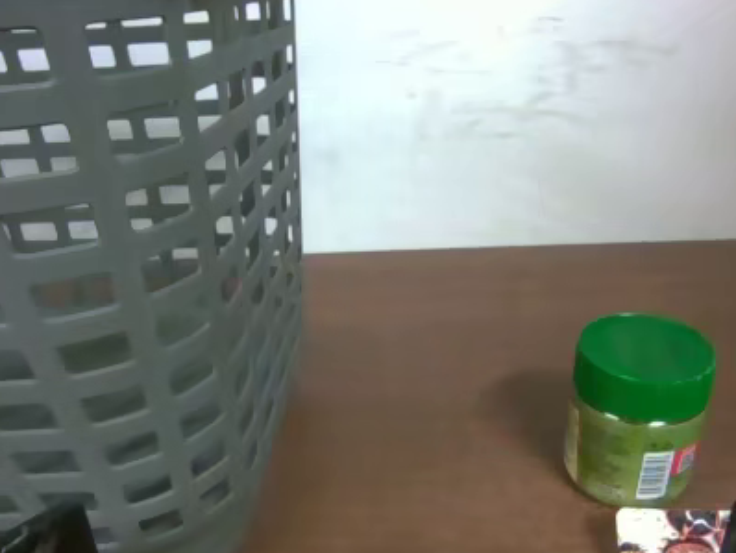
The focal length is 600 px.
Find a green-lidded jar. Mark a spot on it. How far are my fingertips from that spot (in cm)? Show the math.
Where the fingertips would meet: pixel (413, 532), depth ≈ 9.5 cm
Green-lidded jar: pixel (644, 370), depth ≈ 27.6 cm
Ahead = object depth − fingertip depth = 27.6 − 9.5 = 18.1 cm
Right of the fingertips ≈ 10.6 cm
Down from the fingertips ≈ -0.8 cm
Total distance = √(ahead² + right² + down²) = √(18.1² + 10.6² + (-0.8)²) = 21.0 cm
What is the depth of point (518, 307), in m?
0.505
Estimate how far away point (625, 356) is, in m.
0.286
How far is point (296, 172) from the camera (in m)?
0.362
